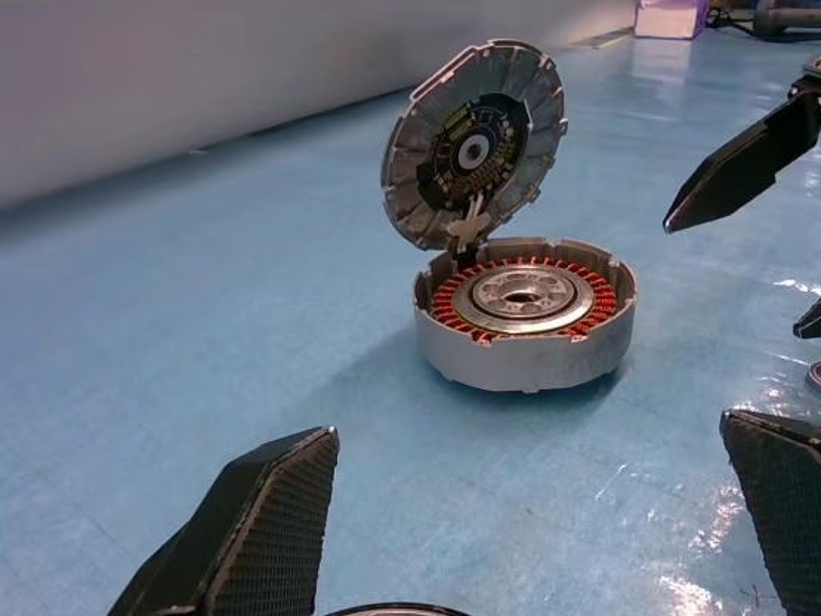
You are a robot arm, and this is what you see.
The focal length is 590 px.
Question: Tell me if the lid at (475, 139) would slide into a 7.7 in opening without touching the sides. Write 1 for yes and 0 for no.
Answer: 1

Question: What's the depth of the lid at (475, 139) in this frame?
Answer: About 0.232 m from the camera.

